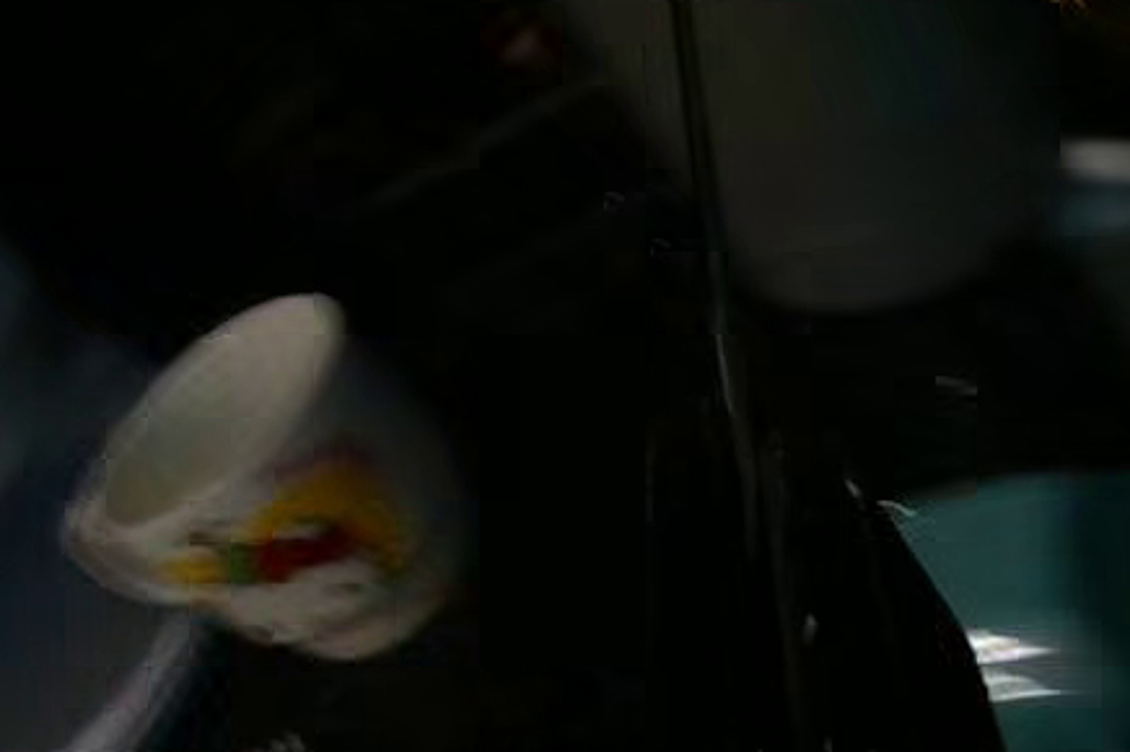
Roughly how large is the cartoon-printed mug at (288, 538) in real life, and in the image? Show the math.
Physical size ≈ 11.0 cm
Opposite edges: (161, 376), (377, 651)
Apparent size = √((377 - 161)² + (651 - 376)²) = 350 px
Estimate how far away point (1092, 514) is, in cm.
19.2
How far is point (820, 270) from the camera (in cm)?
29.1
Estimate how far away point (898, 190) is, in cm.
27.1
